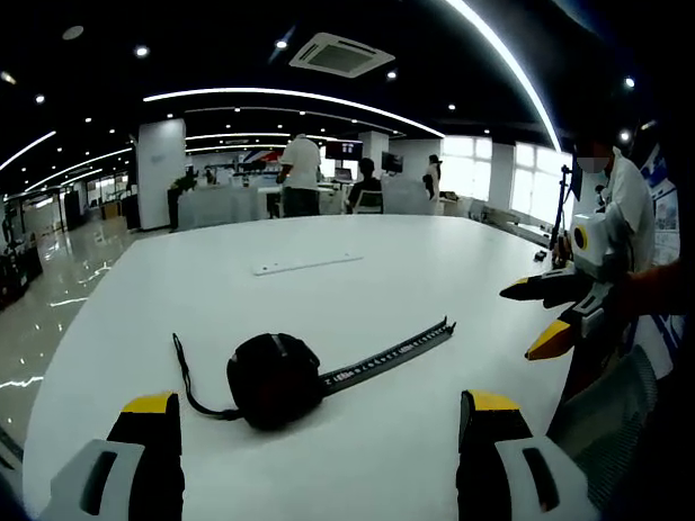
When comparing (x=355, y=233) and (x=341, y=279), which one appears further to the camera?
(x=355, y=233)

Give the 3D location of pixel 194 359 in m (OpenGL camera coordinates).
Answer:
(-0.199, -0.127, -0.244)

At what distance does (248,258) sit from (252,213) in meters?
0.64

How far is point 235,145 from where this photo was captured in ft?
18.08

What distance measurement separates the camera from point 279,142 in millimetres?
6017

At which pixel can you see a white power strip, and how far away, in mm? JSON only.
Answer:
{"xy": [308, 265], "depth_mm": 573}

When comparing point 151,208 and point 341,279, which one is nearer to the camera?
point 341,279

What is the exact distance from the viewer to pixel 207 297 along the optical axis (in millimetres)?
391

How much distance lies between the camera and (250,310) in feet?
1.22

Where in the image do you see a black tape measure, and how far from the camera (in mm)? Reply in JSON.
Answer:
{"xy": [275, 379], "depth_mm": 170}

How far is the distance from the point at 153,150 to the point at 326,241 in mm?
5699

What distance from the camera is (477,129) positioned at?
4.83 m

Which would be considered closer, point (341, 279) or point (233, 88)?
point (341, 279)

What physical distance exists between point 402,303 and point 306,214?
2822 mm

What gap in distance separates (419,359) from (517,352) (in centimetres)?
18.6

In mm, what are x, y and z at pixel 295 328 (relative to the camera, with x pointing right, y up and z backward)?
(-77, -101, -340)

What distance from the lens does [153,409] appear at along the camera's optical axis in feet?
0.18

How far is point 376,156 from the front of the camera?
6.60 m

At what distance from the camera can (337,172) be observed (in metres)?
3.96
